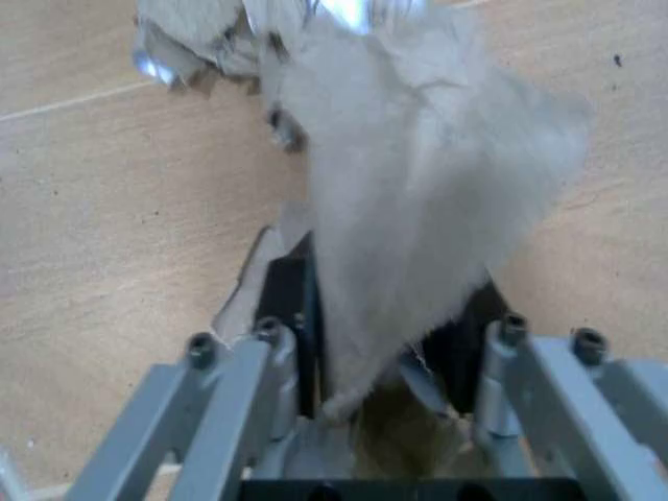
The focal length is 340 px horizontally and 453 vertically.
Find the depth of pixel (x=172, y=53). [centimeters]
Approximately 18.8 centimeters.

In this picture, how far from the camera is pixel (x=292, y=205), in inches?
Approximately 6.5 inches.

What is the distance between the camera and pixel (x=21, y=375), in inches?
Approximately 6.1 inches.

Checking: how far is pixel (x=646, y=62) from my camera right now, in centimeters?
Approximately 16.5 centimeters.

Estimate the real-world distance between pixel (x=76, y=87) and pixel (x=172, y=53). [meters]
Approximately 0.073 meters.

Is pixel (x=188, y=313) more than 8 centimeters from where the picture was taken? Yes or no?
Yes.

